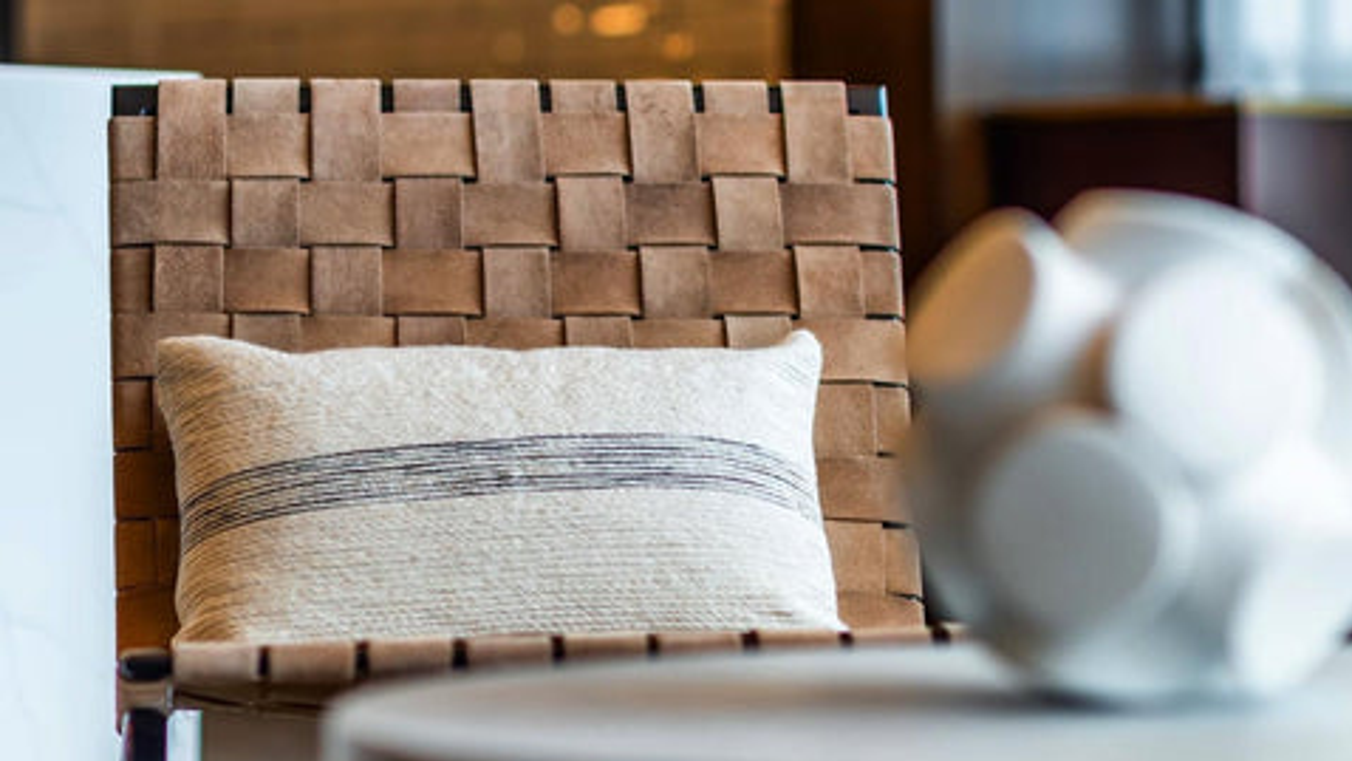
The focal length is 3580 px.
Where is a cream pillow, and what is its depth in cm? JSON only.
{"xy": [493, 488], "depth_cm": 267.8}
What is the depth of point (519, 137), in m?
3.034
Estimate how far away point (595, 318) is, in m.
2.985
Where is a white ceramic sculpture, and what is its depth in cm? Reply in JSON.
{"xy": [1152, 451], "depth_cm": 175.3}
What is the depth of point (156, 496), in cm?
289.2
